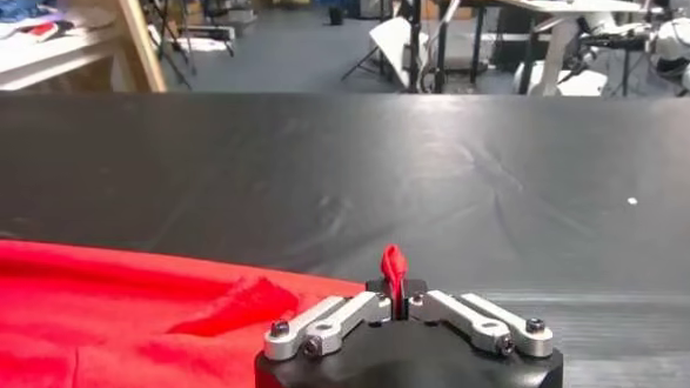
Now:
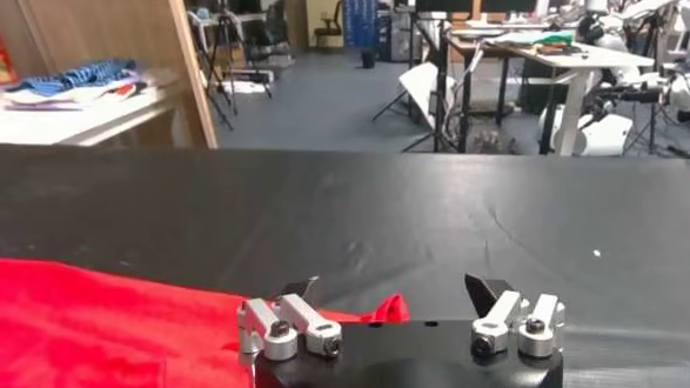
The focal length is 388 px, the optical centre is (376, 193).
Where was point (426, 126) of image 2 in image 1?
[398, 84]
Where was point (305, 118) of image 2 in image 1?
[270, 77]
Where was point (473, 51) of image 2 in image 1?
out of view
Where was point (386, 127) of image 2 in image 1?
[356, 85]
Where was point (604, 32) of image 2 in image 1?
out of view
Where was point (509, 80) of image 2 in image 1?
[483, 36]
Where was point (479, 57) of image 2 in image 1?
[454, 6]
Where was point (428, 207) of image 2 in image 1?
[417, 153]
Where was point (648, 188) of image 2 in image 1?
[668, 128]
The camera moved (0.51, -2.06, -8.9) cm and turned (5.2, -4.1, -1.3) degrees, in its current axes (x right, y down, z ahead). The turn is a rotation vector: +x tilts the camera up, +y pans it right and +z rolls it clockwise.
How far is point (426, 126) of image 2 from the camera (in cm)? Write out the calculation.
Same point in image 1: (398, 84)
Lens distortion: small
With the camera's turn undone = (398, 84) rotated by (-5.2, 4.1, 1.3) degrees = (427, 121)
Parallax in y = 121 - 126 = -5 px, too small to triangulate
Depth ≈ 330.9 cm
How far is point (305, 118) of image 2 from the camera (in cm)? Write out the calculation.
Same point in image 1: (270, 77)
Lens distortion: small
With the camera's turn undone = (270, 77) rotated by (-5.2, 4.1, 1.3) degrees = (303, 114)
Parallax in y = 114 - 118 = -4 px, too small to triangulate
Depth ≈ 361.4 cm
